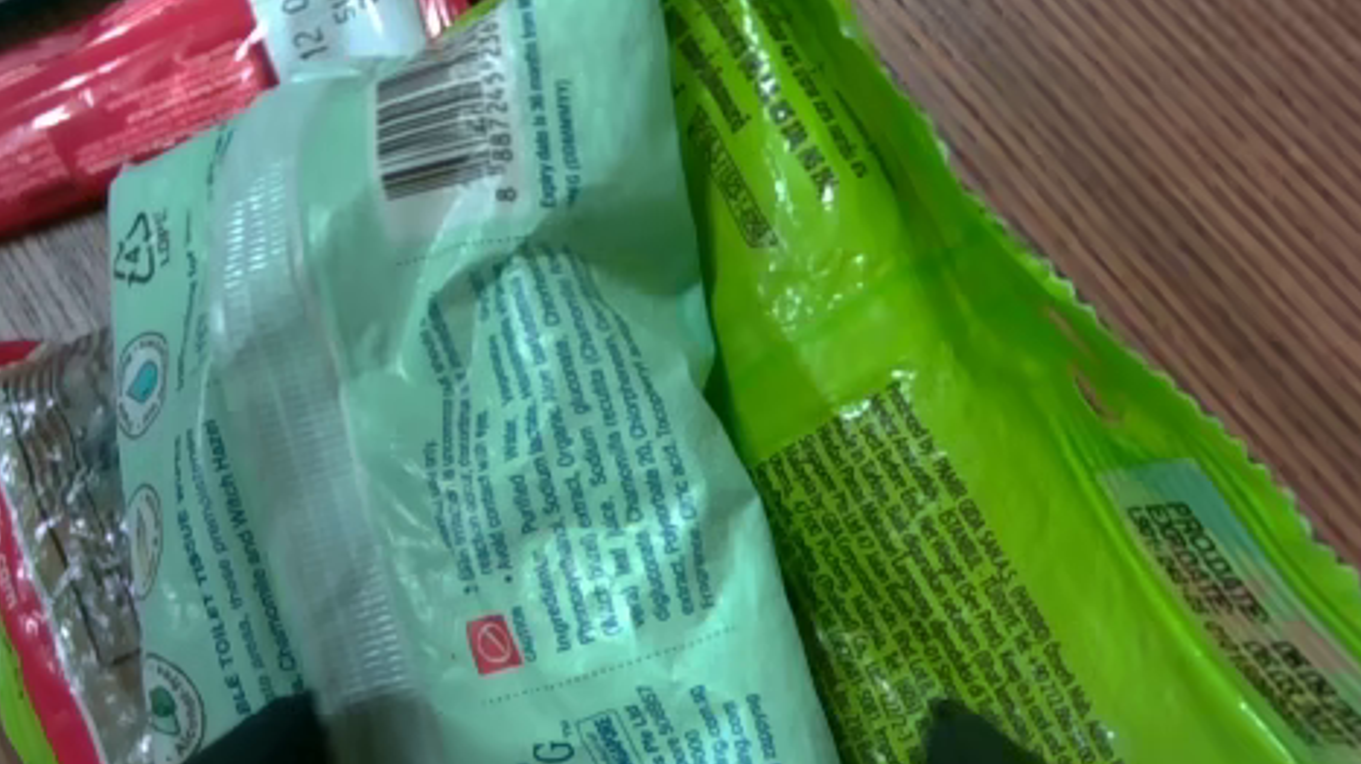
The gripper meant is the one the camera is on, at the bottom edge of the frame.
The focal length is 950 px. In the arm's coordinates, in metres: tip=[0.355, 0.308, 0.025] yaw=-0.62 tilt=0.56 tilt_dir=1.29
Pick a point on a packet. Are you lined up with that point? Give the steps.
Packet: at (464, 549)
Where the gripper would land: (618, 743)
Offset right in the picture ~ -0.014 m
Offset up in the picture ~ 0.020 m
Picture right, in the arm's axes = (cos(yaw), sin(yaw)) = (cos(-0.62), sin(-0.62)) = (0.814, -0.581)
Picture up, in the arm's axes = (-sin(yaw), cos(yaw)) = (0.581, 0.814)
Move = offset right * picture right + offset up * picture up = -0.014 * (0.814, -0.581) + 0.020 * (0.581, 0.814) = (0.000, 0.024) m
Target = tip + move = (0.355, 0.308) + (0.000, 0.024) = (0.355, 0.332) m
Length of the move = sqrt(0.000**2 + 0.024**2) = 0.024 m
Lined up (within 0.02 m)? 0.024 >= 0.02, so no
